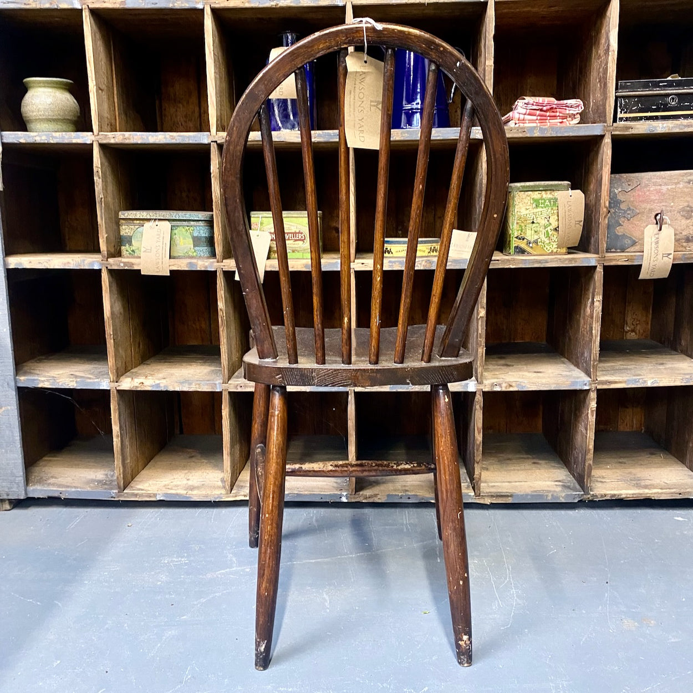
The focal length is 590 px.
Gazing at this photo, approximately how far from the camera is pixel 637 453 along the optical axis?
199 cm

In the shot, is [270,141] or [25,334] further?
[25,334]

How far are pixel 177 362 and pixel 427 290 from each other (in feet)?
3.02

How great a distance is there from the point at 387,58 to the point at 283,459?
723 mm

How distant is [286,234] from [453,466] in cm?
90

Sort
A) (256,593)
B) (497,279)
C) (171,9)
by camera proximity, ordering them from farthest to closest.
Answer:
(497,279), (171,9), (256,593)

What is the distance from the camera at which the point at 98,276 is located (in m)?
2.16

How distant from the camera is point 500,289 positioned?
85.4 inches

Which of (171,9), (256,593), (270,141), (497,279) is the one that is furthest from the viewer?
(497,279)

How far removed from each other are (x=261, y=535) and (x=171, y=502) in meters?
0.82

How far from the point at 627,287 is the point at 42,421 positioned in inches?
83.0

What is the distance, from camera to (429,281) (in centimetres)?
214

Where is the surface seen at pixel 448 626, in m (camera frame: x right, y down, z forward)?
(0.22, 0.59, 1.25)

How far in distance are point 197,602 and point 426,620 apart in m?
0.51

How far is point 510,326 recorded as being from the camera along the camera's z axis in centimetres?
220

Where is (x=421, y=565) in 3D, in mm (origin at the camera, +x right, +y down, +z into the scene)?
(188, 548, 1472)

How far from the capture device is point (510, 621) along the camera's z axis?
4.13ft

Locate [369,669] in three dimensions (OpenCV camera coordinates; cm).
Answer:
(4, 62, 112)

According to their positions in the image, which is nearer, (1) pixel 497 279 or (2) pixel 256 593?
(2) pixel 256 593

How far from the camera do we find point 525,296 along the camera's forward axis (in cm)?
217

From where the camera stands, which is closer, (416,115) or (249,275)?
(249,275)

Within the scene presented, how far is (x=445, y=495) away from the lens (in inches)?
44.3

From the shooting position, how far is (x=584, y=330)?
5.70 ft
